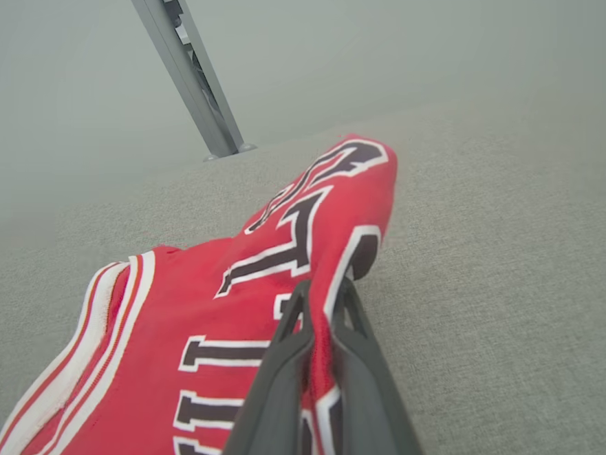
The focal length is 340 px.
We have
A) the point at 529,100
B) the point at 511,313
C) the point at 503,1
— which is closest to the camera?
the point at 511,313

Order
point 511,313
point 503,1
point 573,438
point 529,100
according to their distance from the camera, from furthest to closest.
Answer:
point 503,1
point 529,100
point 511,313
point 573,438

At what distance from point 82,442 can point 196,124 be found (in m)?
0.572

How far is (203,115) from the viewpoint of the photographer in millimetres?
633

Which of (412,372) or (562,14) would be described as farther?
(562,14)

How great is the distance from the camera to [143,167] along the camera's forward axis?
68.2cm

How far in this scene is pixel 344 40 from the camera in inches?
21.96

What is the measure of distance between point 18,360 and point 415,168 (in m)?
0.308

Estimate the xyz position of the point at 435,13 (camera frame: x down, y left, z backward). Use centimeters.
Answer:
(-32.6, -20.3, -53.3)

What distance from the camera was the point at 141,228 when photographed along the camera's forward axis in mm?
299

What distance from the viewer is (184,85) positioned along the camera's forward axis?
0.599 metres

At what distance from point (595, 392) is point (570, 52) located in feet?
2.142

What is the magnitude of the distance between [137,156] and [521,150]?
2.083 ft

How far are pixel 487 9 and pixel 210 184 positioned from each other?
51.2cm

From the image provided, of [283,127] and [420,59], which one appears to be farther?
[283,127]

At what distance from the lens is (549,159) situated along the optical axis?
0.793 feet

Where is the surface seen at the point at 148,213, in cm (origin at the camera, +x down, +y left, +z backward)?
(-1.2, 14.0, -31.8)

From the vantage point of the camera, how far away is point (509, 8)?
0.527 m

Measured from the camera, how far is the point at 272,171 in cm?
32.5

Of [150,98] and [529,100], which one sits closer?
[529,100]

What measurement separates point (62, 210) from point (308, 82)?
41.6 centimetres

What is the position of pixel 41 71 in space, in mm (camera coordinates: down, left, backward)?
(-248, 415, -568)

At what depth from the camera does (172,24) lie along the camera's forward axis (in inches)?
21.64
